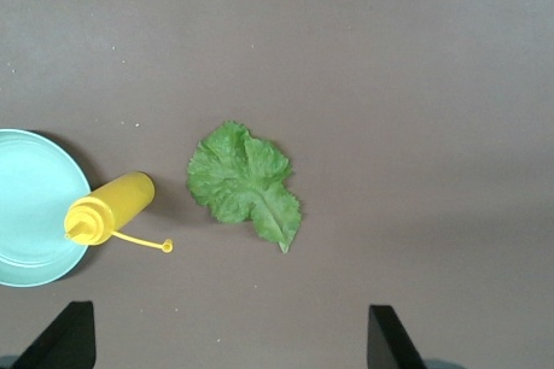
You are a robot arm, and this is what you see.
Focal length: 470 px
In the gripper's forward direction, the gap from the tips to the leaf measures 15.4 in.
